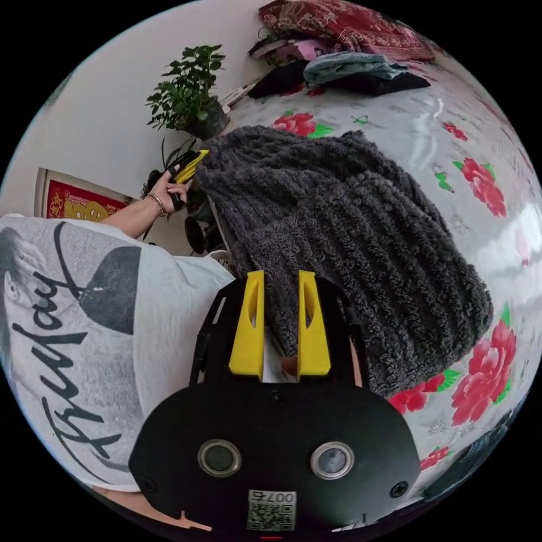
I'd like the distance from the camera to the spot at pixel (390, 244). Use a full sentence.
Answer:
The spot at pixel (390, 244) sits 0.152 metres from the camera.
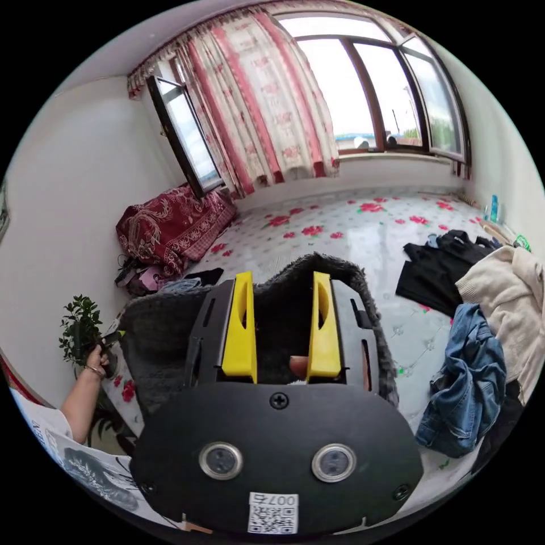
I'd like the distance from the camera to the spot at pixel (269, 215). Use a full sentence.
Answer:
The spot at pixel (269, 215) sits 1.371 metres from the camera.
